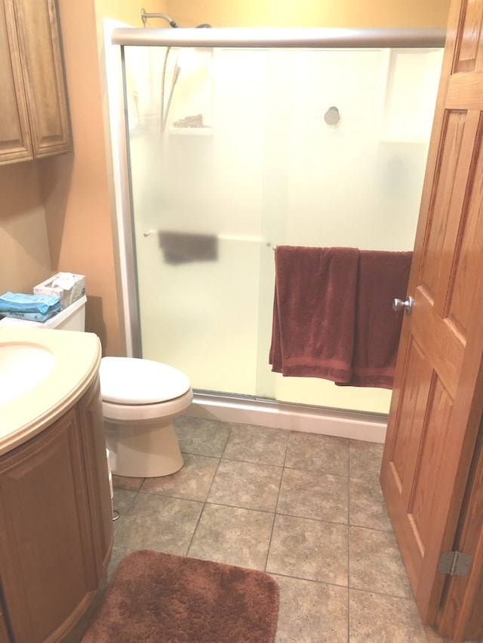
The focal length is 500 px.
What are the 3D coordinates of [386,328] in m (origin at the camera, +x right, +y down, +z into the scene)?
(0.61, 0.03, 2.11)

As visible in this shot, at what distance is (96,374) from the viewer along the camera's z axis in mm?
1428

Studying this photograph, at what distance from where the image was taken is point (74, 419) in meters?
1.29

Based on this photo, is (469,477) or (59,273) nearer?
(469,477)

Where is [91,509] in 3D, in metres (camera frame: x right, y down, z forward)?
(-0.43, 0.54, 1.44)

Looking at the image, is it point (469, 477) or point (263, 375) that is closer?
point (469, 477)

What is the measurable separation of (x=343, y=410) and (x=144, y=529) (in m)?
1.10

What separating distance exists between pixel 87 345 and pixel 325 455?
132 centimetres

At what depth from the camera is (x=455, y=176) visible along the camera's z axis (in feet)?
4.59

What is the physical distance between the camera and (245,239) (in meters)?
2.38

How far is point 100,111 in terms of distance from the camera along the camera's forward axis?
204 centimetres

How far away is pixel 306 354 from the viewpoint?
2213 mm

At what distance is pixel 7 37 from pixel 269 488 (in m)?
1.91

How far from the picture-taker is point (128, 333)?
258 centimetres

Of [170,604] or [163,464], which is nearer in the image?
[170,604]

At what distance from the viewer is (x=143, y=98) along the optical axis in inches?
88.4

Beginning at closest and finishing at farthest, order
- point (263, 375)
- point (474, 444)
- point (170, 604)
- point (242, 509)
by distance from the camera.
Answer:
point (474, 444) → point (170, 604) → point (242, 509) → point (263, 375)

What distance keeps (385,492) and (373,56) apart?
1.73 metres

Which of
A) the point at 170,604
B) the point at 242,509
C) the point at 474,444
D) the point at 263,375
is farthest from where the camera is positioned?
the point at 263,375

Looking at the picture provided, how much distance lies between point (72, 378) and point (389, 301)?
4.32 ft

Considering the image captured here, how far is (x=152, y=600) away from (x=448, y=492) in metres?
0.99

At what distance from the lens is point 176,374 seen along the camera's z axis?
2162mm

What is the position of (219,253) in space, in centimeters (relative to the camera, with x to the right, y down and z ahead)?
(-11, -33, 243)
